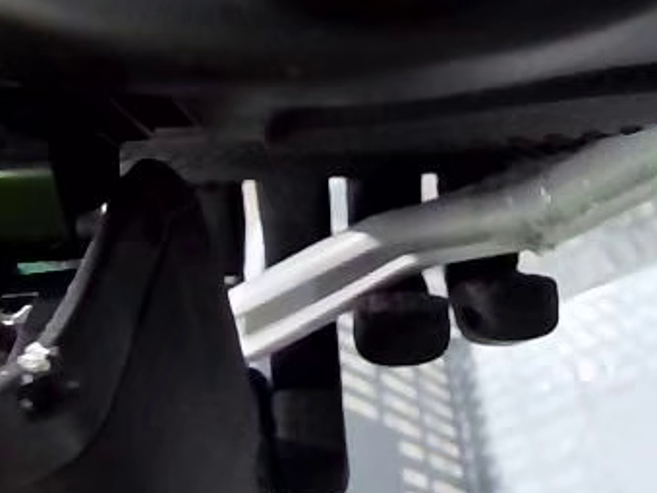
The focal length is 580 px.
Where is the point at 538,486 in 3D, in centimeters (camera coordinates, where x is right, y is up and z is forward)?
(11.2, -12.9, 32.3)

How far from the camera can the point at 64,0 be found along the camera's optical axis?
4.3cm

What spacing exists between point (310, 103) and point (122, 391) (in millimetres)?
32

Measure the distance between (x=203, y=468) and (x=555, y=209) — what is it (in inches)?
2.57

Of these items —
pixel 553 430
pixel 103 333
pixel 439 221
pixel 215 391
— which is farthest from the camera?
pixel 553 430

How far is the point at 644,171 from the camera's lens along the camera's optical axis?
9.1cm

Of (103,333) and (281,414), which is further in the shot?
(281,414)

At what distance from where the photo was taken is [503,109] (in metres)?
0.064

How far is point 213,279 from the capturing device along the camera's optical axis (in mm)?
72

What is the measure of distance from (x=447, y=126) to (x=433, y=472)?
0.963ft

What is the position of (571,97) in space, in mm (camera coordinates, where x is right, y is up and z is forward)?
(25, 16, 64)

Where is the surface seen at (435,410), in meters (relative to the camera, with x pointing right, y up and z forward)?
(0.064, -0.099, 0.356)

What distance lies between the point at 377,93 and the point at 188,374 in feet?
0.119

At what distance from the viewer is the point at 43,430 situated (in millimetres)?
45

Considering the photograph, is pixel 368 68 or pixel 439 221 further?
pixel 439 221

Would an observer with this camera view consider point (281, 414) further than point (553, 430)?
No

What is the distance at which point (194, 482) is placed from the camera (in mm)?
65

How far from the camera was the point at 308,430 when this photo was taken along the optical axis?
0.124 meters

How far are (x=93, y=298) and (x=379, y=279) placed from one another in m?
0.064

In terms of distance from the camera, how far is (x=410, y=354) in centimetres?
12.6

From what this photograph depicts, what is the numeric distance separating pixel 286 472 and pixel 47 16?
10.4 centimetres

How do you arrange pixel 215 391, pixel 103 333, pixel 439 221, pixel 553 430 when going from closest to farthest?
pixel 103 333 → pixel 215 391 → pixel 439 221 → pixel 553 430

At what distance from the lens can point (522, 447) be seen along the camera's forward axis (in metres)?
0.339
